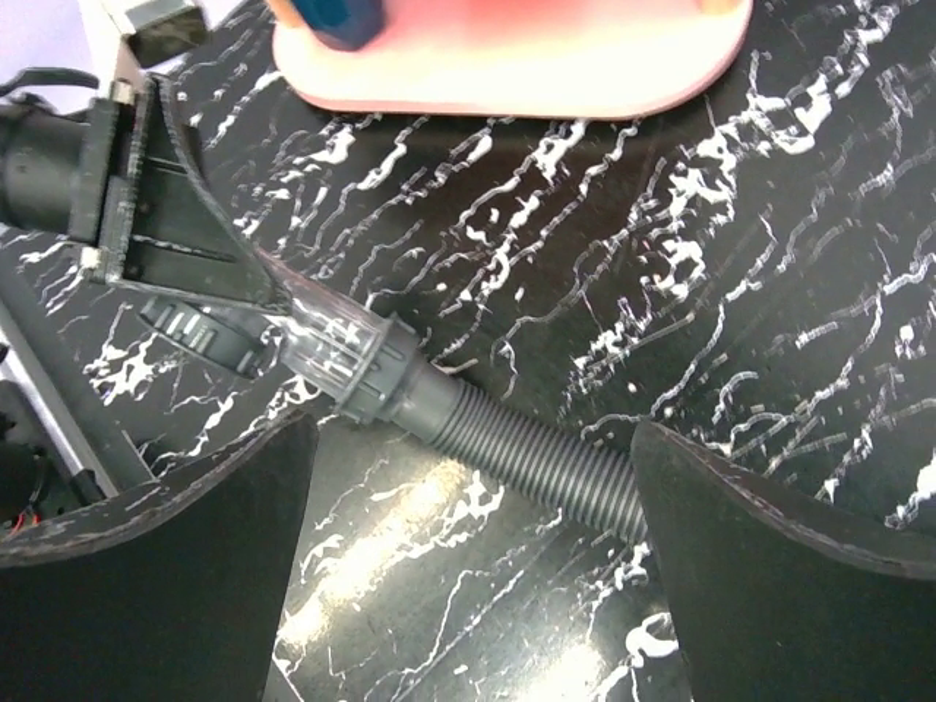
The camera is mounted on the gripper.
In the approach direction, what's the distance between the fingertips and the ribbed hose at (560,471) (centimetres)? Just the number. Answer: 7.8
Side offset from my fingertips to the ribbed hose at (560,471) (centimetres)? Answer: 5.1 right
